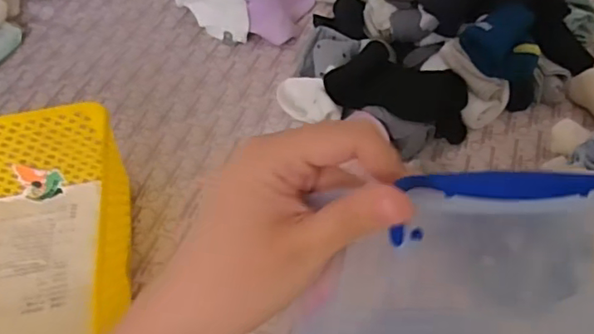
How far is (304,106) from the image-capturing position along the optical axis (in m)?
0.678

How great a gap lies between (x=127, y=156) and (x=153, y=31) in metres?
0.229

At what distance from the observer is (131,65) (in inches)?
30.78

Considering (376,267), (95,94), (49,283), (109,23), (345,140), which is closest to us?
(345,140)

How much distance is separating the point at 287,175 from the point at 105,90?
1.910 feet

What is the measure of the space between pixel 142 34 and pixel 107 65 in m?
0.070

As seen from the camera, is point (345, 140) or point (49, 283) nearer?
point (345, 140)

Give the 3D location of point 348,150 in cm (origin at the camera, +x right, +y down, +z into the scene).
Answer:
(2.2, -0.7, 23.8)

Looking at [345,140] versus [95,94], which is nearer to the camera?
[345,140]

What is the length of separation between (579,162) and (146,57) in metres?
0.565

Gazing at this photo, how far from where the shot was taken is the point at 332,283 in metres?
0.519

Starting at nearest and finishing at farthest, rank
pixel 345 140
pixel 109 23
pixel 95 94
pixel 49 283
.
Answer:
1. pixel 345 140
2. pixel 49 283
3. pixel 95 94
4. pixel 109 23

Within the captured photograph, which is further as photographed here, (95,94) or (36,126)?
(95,94)

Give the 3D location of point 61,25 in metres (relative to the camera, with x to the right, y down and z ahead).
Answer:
(-0.336, -0.206, 0.846)

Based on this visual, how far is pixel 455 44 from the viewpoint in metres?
0.633

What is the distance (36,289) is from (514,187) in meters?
0.491

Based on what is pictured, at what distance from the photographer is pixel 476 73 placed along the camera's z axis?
24.11 inches

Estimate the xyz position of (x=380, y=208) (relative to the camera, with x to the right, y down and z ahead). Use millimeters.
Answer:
(32, 15, 208)

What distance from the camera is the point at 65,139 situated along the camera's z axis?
60.6 centimetres

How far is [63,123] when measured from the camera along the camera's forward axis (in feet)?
1.947

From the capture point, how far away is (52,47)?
811 millimetres

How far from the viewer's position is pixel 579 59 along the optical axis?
0.665 meters

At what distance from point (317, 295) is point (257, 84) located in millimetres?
320
